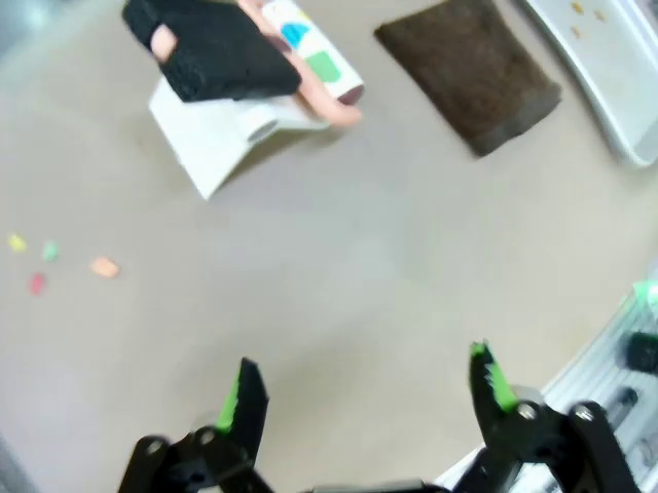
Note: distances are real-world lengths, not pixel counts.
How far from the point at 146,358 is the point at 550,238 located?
16.29 inches

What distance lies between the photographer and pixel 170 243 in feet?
0.935

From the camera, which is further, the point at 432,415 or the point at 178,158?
the point at 432,415

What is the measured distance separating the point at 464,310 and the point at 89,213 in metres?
0.351

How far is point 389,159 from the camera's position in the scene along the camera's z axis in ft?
1.047

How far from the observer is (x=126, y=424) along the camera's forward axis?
275 mm

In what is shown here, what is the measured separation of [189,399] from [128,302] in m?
0.097

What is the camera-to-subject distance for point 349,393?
0.315m

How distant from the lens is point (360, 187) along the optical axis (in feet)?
1.032

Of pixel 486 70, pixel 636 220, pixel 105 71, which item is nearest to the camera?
pixel 105 71

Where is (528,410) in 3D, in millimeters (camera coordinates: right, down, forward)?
(54, 41, 90)

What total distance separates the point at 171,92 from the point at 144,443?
10.26 inches

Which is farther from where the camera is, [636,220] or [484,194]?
[636,220]

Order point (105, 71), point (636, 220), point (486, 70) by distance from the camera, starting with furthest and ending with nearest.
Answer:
point (636, 220)
point (486, 70)
point (105, 71)

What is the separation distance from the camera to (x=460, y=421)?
33.7 centimetres

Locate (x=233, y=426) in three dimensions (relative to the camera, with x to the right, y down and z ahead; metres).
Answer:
(-0.031, 0.048, 0.101)

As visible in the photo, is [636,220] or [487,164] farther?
[636,220]

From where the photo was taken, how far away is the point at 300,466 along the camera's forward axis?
30.6 cm

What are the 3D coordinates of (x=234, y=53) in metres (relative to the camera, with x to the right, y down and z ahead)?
(-0.052, -0.108, 0.164)

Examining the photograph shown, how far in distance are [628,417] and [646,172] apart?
0.366m

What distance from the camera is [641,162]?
0.355 m

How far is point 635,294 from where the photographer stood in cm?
39.1

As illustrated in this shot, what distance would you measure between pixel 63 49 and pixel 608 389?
76.0 cm
